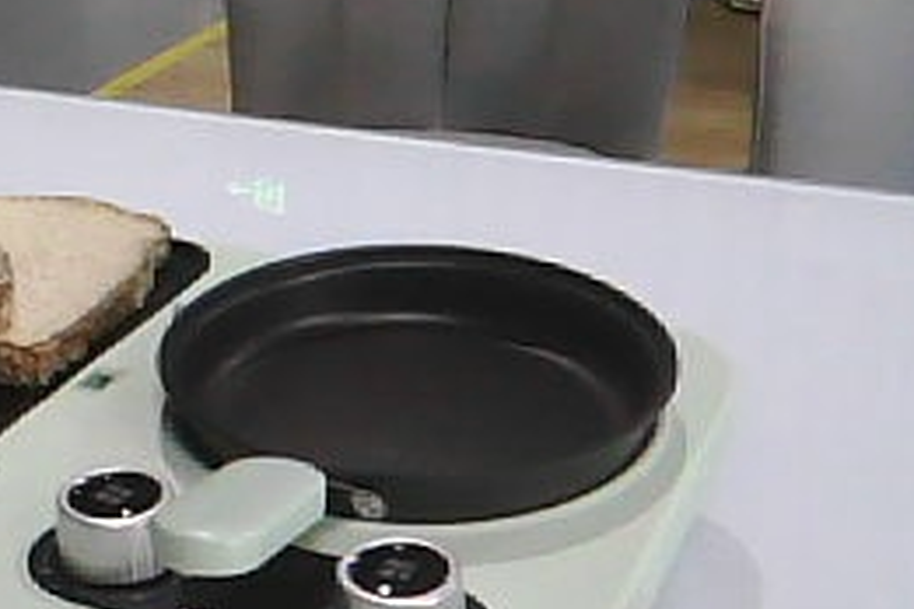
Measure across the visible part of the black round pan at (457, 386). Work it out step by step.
Physical size ≈ 15.6 cm
Edges: (166, 383), (674, 383)
Apparent size = 674 - 166 = 508 px
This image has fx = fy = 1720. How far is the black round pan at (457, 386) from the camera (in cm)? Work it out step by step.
Distance from the camera = focal length × physical size / apparent size = 1720 × 15.6 / 508 = 52.8 cm
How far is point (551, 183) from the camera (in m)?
0.889
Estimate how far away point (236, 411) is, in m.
0.553
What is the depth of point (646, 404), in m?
0.519
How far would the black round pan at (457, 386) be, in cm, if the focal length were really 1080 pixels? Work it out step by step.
Distance from the camera = focal length × physical size / apparent size = 1080 × 15.6 / 508 = 33.2 cm
